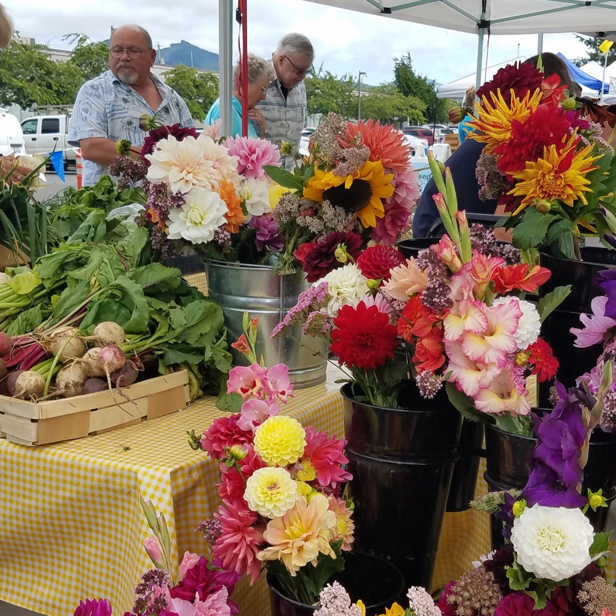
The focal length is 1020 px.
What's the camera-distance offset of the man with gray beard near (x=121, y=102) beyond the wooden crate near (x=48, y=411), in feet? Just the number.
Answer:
6.6
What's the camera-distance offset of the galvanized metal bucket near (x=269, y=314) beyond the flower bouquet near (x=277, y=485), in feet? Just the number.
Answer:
1.7
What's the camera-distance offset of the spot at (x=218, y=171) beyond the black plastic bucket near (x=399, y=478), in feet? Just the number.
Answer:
1.2
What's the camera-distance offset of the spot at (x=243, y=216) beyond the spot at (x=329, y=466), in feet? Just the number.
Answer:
1.4
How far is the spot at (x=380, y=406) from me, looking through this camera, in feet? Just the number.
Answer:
4.9
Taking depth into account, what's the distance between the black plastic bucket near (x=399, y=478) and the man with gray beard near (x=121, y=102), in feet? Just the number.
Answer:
8.3
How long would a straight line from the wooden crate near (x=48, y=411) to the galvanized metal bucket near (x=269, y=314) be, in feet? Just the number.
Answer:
1.4
